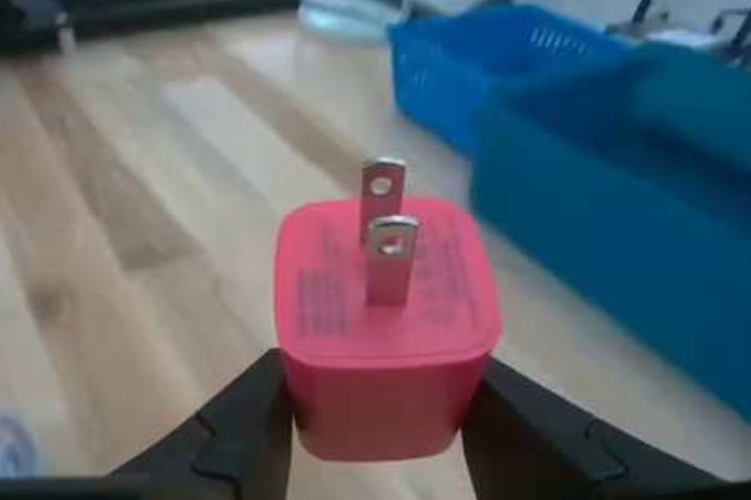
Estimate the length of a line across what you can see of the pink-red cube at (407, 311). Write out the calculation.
Physical size ~ 3.5 cm
Endpoints: (278, 343), (496, 290)
Apparent size = sqrt((496 - 278)**2 + (343 - 290)**2) = 224 px
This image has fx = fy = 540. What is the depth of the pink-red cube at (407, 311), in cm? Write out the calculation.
Distance from the camera = focal length * physical size / apparent size = 540 * 3.5 / 224 = 8.4 cm
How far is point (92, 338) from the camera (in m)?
0.229
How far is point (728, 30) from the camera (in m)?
2.721
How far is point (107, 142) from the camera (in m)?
0.343
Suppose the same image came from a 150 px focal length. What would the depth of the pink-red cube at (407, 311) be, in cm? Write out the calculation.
Distance from the camera = focal length * physical size / apparent size = 150 * 3.5 / 224 = 2.3 cm
